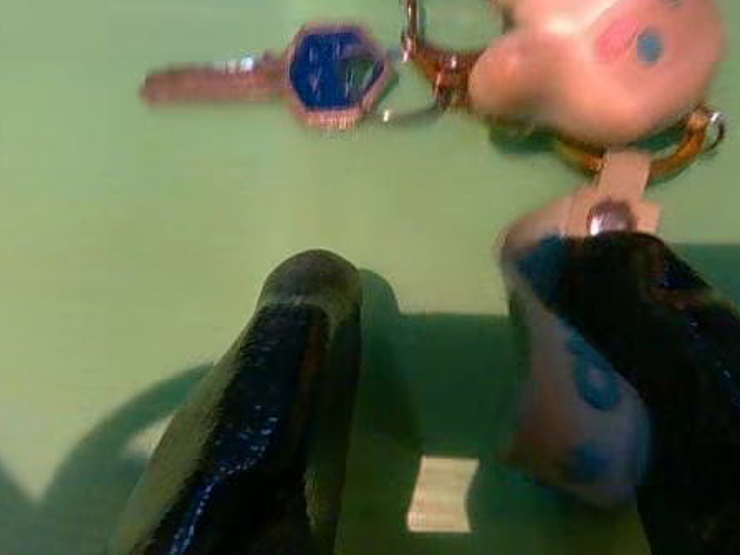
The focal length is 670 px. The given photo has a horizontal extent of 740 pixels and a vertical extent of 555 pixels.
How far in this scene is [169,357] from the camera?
10.9cm

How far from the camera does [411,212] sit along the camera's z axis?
114 mm

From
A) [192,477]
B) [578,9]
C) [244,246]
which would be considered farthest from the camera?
[244,246]

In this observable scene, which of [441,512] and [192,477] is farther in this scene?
[441,512]

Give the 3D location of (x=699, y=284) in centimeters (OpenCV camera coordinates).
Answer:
(3.4, 0.1, 6.7)

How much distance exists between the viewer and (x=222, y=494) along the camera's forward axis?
0.057m

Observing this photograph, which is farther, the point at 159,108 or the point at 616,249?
the point at 159,108

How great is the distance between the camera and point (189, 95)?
0.126 metres

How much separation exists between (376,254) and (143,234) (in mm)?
41

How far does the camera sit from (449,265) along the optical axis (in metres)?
0.110

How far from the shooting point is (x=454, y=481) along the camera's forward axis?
98mm

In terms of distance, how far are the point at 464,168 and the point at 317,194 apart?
2.6cm

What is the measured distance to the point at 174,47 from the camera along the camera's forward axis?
130 mm

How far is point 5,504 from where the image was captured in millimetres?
105

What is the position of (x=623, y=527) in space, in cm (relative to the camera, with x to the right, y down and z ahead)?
(3.0, 2.9, 7.7)

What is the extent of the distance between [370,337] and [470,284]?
0.018 metres

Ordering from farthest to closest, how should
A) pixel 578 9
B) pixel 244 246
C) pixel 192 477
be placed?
1. pixel 244 246
2. pixel 578 9
3. pixel 192 477

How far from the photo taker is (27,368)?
11.3 cm

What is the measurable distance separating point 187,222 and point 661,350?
0.081 m

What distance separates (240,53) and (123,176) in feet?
0.103

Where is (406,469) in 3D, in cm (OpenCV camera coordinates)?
(0.5, 2.8, 9.9)

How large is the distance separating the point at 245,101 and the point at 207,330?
0.043 meters

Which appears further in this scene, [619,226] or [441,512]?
[441,512]
